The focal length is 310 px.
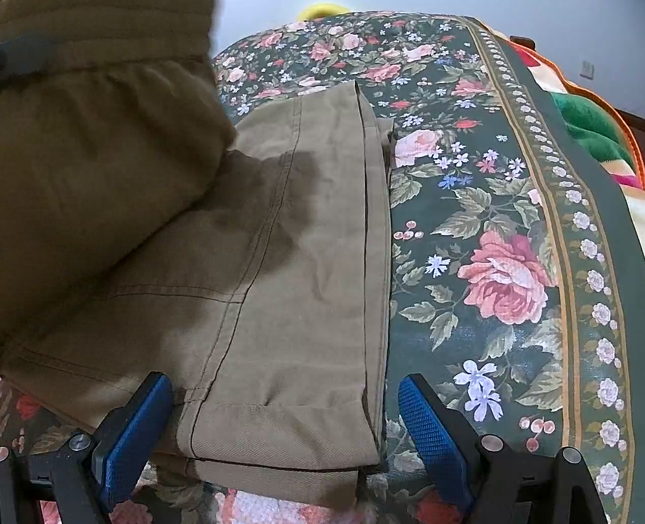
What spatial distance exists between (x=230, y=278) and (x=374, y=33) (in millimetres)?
568

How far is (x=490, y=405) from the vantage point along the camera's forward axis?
103 mm

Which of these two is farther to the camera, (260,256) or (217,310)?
(260,256)

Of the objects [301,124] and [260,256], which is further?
[301,124]

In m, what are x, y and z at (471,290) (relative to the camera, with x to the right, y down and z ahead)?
(0.074, 0.012, 0.143)

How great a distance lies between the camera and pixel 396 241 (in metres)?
0.19

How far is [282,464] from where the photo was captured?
89 mm

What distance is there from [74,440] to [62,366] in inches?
2.72

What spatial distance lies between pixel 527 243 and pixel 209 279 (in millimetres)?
166

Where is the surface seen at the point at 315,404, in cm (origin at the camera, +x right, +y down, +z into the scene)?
(-0.2, 5.1, 10.6)

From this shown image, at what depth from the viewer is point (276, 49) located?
57.9 cm

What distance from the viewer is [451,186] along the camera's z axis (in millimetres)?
204

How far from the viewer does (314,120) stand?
265 millimetres

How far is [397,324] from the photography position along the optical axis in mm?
148

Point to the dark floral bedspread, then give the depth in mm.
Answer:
[497, 274], 141 mm

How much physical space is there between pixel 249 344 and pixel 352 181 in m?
0.13

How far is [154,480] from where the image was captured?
80 millimetres
